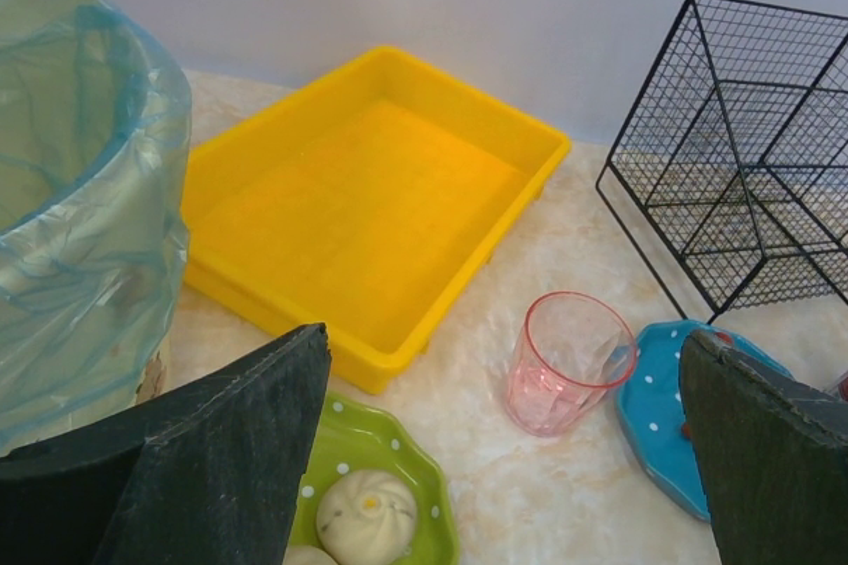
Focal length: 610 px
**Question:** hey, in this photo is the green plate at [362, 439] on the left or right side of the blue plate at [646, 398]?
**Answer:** left

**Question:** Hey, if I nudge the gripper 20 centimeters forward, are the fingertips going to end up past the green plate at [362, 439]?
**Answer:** yes

